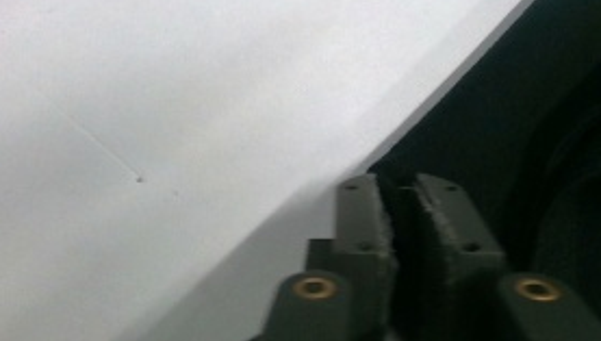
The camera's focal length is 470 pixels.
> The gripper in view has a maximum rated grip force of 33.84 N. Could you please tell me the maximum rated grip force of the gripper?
33.84 N
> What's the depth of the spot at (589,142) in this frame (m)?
0.115
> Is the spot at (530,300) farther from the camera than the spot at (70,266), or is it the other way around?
spot at (70,266)
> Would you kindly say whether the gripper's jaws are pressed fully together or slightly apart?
The jaws are slightly apart, with a narrow dark gap between them.
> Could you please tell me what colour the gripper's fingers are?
The gripper's fingers are dark grey.
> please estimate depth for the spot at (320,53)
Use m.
0.136
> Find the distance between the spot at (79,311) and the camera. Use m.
0.093
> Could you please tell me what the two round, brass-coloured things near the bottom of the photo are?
They look like ring-shaped fittings set into the gripper.
